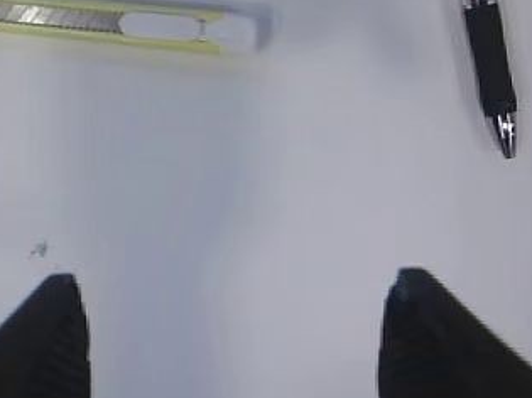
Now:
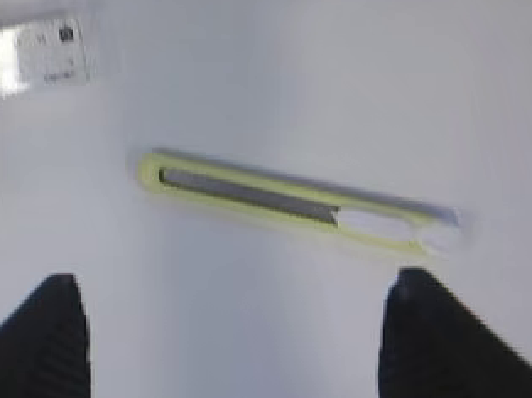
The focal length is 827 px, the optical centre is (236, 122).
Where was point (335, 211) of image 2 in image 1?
[119, 18]
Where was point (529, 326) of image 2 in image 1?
[343, 120]
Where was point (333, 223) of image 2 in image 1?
[119, 31]
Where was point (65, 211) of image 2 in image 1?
out of view
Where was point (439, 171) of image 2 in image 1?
out of view
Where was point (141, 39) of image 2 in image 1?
out of view
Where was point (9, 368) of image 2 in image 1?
on the gripper
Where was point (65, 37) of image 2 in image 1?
out of view
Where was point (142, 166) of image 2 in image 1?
out of view
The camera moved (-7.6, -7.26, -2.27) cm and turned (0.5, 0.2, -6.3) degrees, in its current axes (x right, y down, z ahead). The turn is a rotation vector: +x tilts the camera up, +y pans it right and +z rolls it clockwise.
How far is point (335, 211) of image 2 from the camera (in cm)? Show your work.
Same point in image 1: (119, 18)
Lens distortion: small
Without the rotation = (119, 18) rotated by (-0.5, -0.2, 6.3) degrees = (128, 13)
Parallax in x = 128 − 335 = -207 px
Pixels from centre = 128 − 236 = -108 px
Depth = (focal length × move right − pixels from centre × move ahead) / parallax = (827 × (-7.6) − (-108) × (-2.27)) / (-207) = (-6285.2 − 245.16) / (-207) = -6530.36 / (-207) = 31.5 cm
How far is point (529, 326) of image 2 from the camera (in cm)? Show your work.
Same point in image 1: (343, 120)
Lens distortion: small
Without the rotation = (343, 120) rotated by (-0.5, -0.2, 6.3) degrees = (339, 139)
Parallax in x = 339 − 529 = -190 px
Pixels from centre = 339 − 236 = 103 px
Depth = (focal length × move right − pixels from centre × move ahead) / parallax = (827 × (-7.6) − 103 × (-2.27)) / (-190) = (-6285.2 − (-233.81)) / (-190) = -6051.39 / (-190) = 31.8 cm
